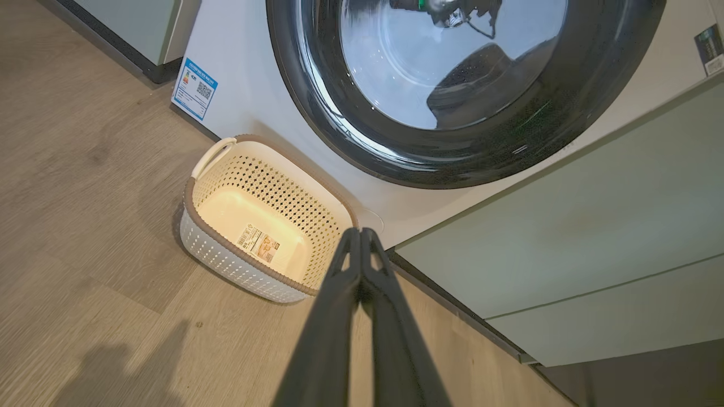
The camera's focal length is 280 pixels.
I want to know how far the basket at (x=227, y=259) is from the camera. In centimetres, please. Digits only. 41.9
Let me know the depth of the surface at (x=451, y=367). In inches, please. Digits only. 29.8
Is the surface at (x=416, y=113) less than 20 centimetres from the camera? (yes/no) No.
